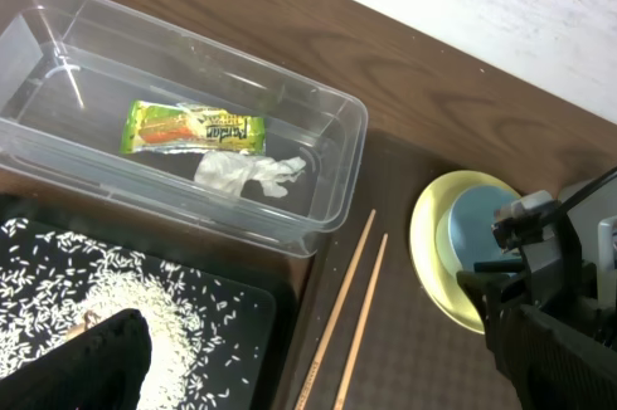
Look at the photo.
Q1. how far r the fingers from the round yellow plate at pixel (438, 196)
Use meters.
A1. Around 0.398 m

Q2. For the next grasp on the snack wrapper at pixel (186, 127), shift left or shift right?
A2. Left

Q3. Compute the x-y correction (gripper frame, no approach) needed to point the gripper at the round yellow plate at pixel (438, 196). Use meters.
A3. Right: 0.133 m, down: 0.148 m

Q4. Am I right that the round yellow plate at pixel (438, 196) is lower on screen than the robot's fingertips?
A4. No

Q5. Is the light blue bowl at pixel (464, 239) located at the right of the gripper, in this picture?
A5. Yes

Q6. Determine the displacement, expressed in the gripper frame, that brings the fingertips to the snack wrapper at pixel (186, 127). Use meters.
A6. Left: 0.136 m, down: 0.057 m, forward: 0.321 m

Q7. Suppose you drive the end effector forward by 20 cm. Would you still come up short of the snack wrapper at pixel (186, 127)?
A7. Yes

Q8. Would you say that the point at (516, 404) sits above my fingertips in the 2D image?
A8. No

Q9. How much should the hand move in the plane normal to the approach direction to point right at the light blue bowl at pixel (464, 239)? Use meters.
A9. Right: 0.145 m, down: 0.163 m

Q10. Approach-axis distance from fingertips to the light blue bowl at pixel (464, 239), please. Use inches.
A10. Around 11.0 in

